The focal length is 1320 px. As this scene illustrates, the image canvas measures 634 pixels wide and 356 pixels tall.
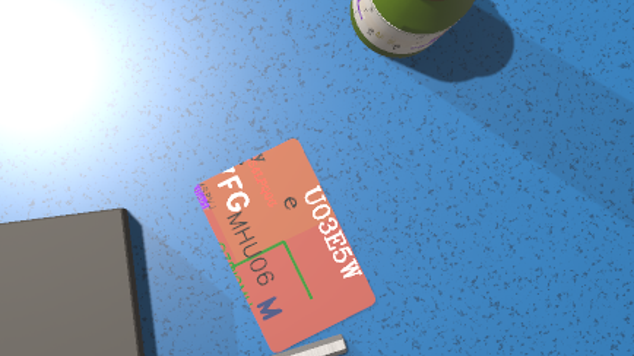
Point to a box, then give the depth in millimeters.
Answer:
(46, 330), 568 millimeters

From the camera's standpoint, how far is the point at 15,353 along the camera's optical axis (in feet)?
1.858

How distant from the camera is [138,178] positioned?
0.612m

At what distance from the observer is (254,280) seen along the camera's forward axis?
61.3 centimetres

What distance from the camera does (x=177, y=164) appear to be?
613 mm

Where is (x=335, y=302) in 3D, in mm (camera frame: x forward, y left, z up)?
(616, -8, -58)

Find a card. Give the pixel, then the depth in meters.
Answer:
[284, 245], 0.615 meters

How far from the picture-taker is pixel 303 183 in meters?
0.617

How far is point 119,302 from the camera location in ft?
1.873

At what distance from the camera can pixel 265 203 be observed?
24.22 inches

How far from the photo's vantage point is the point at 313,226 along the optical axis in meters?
0.616
